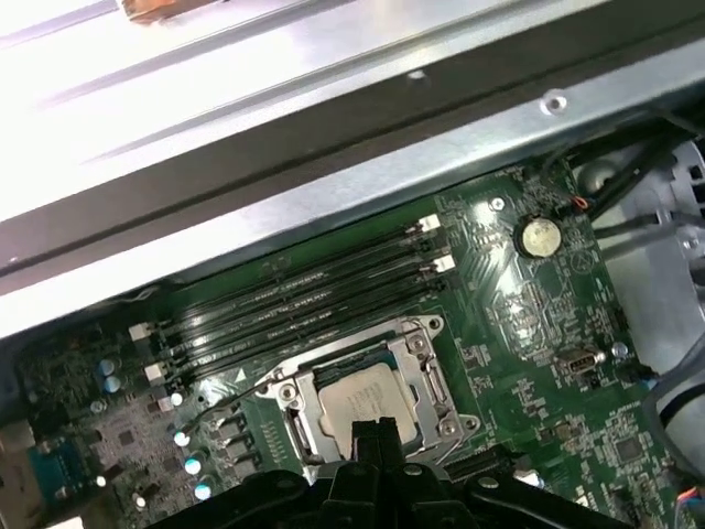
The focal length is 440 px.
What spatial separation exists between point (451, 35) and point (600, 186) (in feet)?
0.40

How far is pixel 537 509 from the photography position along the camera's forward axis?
0.10 m

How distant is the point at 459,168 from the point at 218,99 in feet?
0.69

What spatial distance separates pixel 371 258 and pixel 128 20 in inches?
7.47

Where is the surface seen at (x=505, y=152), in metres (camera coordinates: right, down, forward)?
(0.027, -0.020, 0.076)

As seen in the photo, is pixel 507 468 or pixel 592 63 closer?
pixel 592 63

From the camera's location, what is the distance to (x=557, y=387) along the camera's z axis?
0.23m

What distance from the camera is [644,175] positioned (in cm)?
23.5

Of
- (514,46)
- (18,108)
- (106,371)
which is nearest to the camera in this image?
(514,46)

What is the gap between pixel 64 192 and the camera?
24.6cm

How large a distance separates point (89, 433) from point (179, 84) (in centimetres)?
19.3

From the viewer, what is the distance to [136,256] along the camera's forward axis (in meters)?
0.07

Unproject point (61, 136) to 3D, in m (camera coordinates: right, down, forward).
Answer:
(-0.163, -0.075, 0.243)

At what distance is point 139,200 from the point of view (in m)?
0.07

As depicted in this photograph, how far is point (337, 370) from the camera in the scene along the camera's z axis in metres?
0.22

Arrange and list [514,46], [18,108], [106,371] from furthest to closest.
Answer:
[18,108] → [106,371] → [514,46]

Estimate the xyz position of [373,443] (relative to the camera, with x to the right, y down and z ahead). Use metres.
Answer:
(0.007, 0.055, 0.137)

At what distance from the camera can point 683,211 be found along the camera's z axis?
24.3 centimetres

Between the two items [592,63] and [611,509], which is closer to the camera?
[592,63]

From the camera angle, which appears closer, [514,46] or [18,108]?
[514,46]

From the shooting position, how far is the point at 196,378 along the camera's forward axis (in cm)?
22.1

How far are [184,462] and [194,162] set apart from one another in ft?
0.63
